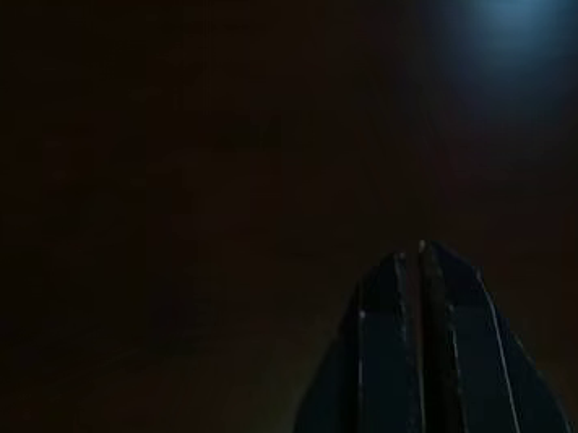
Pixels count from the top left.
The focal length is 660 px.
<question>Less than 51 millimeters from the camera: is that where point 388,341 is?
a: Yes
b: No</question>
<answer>b</answer>
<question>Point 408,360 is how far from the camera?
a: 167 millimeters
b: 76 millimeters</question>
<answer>b</answer>
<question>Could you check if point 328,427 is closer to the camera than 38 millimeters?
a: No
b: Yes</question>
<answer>a</answer>
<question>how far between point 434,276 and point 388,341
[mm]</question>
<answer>18 millimeters</answer>
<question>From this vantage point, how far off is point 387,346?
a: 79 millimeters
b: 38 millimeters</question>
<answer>a</answer>
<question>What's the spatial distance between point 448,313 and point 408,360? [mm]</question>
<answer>10 millimeters</answer>
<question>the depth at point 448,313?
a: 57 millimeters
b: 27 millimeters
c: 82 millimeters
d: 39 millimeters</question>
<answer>c</answer>
